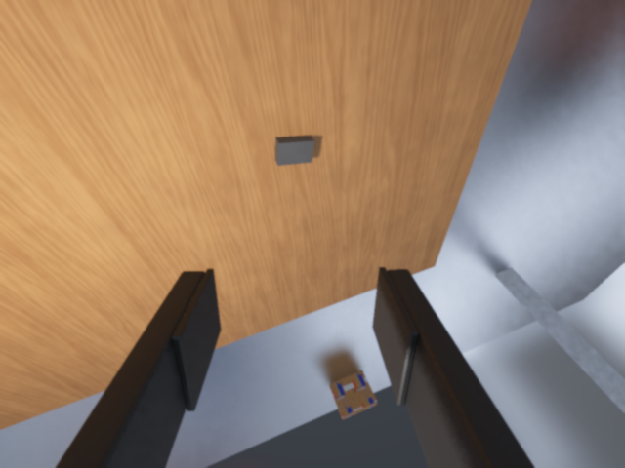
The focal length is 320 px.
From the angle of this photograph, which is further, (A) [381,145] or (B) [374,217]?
(B) [374,217]

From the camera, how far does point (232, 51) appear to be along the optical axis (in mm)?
288

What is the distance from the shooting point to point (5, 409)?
21.09 inches

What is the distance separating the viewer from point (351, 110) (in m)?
0.37

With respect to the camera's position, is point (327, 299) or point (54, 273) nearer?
point (54, 273)

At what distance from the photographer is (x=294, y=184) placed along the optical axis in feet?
1.38

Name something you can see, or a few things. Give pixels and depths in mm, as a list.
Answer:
- block (294,149): 366 mm

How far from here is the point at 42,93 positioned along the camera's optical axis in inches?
10.25

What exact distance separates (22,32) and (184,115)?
12.1 cm

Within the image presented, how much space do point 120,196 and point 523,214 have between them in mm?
2528

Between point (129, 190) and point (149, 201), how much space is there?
0.02m

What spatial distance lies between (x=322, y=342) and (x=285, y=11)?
2.49 meters

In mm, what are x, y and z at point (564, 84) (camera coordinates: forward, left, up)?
(1463, -1168, 694)

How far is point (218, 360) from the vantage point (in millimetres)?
2116

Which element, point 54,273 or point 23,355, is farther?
point 23,355

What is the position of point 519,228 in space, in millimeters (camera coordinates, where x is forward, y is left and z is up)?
(2355, -1539, 40)

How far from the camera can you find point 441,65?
0.38 meters

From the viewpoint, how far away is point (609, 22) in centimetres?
130.5
